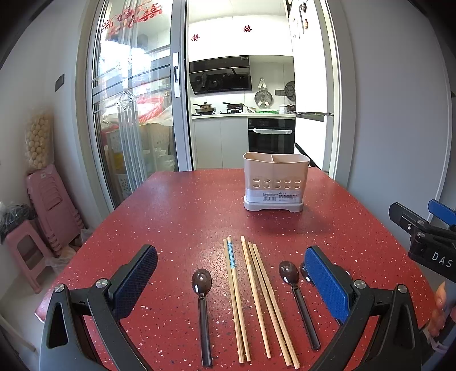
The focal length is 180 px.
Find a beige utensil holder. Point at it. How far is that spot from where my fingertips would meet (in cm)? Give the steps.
Where the fingertips would meet: pixel (229, 241), depth ≈ 13.1 cm
Beige utensil holder: pixel (276, 179), depth ≈ 39.1 cm
Forward = object depth - fingertip depth = 39.1 - 13.1 = 26.0 cm
Right of the fingertips ≈ 10.5 cm
Down from the fingertips ≈ -7.0 cm
Distance = √(forward² + right² + down²) = √(26.0² + 10.5² + (-7.0)²) = 28.9 cm
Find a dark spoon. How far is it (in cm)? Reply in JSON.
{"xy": [288, 272], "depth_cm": 25.5}
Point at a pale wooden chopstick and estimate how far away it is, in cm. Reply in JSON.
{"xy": [225, 242], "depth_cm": 33.3}
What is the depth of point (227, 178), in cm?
65.4
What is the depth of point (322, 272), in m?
0.080
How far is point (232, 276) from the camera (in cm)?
25.5
